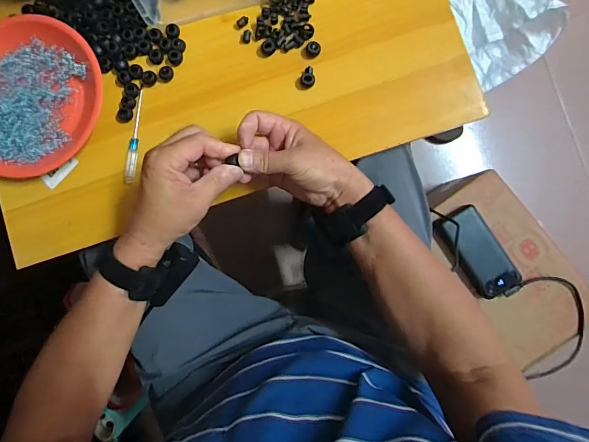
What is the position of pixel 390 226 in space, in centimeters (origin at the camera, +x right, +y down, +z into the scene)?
(9.4, 0.5, 39.8)

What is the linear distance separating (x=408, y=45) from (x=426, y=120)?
89mm

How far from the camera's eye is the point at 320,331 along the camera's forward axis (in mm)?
502

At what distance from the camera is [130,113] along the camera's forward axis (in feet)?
1.508

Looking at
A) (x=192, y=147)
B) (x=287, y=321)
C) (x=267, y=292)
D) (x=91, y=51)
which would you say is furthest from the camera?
(x=267, y=292)

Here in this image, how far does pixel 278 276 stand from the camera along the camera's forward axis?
95.0cm

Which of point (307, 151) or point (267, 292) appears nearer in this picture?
point (307, 151)

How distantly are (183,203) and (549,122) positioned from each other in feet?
3.021

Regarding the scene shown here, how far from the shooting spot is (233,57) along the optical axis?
0.464 metres

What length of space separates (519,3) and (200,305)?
814 millimetres

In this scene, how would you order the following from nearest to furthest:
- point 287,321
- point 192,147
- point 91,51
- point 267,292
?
point 192,147
point 91,51
point 287,321
point 267,292

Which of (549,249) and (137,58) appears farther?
(549,249)

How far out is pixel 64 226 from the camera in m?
0.459

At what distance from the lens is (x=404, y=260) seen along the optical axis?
39.7 cm

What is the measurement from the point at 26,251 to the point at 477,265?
67.8 centimetres

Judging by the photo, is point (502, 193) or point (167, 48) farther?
point (502, 193)

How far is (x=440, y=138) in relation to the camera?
0.904 meters

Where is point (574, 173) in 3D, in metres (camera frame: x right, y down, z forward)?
(0.626, -0.109, 0.927)

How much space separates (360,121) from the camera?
466mm

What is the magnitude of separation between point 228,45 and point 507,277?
0.576m

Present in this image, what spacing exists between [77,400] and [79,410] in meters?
0.011

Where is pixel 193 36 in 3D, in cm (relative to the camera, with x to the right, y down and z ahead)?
(-12.5, -22.7, 45.9)

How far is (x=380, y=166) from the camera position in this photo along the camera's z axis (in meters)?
0.486
